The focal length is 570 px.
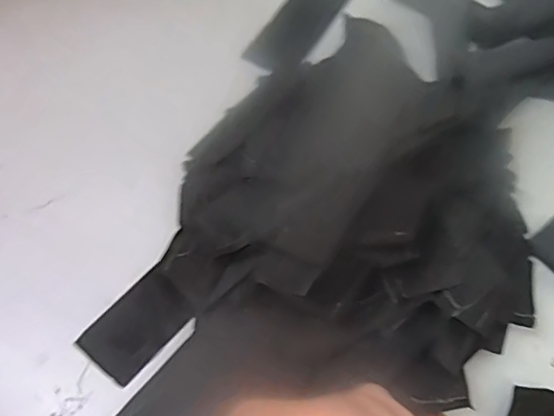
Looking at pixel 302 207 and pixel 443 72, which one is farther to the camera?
pixel 443 72

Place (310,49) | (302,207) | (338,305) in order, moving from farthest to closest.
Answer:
(310,49) > (302,207) > (338,305)

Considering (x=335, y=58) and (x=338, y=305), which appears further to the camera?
(x=335, y=58)

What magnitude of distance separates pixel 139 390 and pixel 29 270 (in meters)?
0.14

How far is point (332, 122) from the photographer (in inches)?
19.43

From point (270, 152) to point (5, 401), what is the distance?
0.28 metres

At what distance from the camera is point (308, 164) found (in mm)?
470

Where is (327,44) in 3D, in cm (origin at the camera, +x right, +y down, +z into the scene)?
(5.2, -15.1, 57.6)

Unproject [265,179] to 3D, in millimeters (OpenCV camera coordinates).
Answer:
(-7, -21, 478)

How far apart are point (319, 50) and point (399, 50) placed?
81 millimetres

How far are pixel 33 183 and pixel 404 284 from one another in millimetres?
345

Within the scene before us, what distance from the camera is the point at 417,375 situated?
1.247 feet

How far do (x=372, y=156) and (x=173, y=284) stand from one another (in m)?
0.19

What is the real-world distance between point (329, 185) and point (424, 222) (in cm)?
8.3

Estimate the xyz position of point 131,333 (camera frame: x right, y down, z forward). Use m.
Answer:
(-0.114, 0.102, 0.466)

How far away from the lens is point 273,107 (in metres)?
0.53

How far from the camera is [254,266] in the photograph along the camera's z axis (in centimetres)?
45.0

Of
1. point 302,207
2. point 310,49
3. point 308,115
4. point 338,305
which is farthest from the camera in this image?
point 310,49

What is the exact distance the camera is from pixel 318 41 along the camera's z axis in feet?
1.91

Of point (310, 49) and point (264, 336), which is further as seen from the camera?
point (310, 49)

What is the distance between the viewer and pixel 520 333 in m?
0.43

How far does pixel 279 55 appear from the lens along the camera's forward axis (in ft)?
1.94

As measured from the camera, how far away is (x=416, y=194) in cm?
42.1
